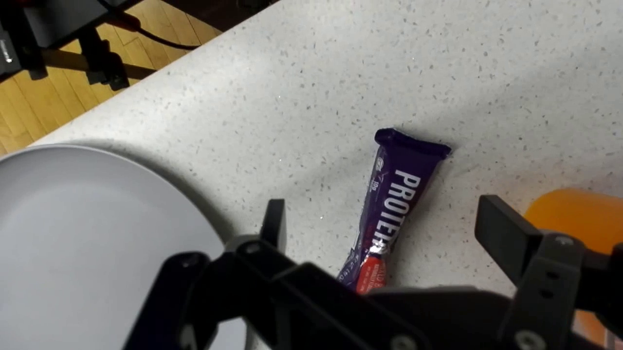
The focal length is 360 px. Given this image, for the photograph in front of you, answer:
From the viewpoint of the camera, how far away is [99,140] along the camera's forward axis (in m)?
0.275

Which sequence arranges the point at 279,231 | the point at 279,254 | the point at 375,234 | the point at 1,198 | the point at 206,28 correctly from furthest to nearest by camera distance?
the point at 206,28, the point at 1,198, the point at 375,234, the point at 279,231, the point at 279,254

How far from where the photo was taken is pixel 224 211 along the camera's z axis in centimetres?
27.4

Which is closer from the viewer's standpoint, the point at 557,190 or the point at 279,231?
the point at 279,231

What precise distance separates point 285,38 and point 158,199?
0.152m

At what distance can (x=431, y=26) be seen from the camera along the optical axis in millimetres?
233

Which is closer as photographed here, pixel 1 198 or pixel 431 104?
pixel 431 104

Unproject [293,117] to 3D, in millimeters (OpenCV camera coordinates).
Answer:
(-15, -38, 254)

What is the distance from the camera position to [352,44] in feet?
0.789

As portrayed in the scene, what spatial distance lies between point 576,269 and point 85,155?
297 mm

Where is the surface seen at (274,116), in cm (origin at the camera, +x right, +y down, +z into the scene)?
(-2.9, -3.9, 25.6)

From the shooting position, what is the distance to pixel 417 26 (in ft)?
0.767

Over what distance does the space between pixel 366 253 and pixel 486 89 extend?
0.445ft

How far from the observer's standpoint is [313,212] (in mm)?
267

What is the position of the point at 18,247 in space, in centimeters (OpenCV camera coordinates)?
(-24.9, 6.4, 29.8)

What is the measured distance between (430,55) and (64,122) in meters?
1.366

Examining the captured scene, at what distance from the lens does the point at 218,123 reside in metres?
0.262

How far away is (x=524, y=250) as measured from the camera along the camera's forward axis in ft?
0.401

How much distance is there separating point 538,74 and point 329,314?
0.229m

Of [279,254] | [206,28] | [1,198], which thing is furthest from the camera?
[206,28]

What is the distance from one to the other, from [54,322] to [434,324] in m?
0.352

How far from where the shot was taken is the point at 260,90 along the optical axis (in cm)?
25.3
